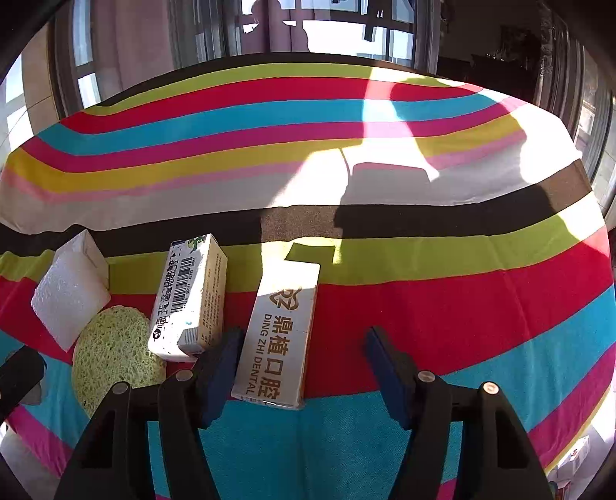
viewer distance to the barcode box: 113 mm
striped cloth in view: yes
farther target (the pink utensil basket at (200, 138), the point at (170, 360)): not in view
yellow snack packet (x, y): no yellow snack packet visible
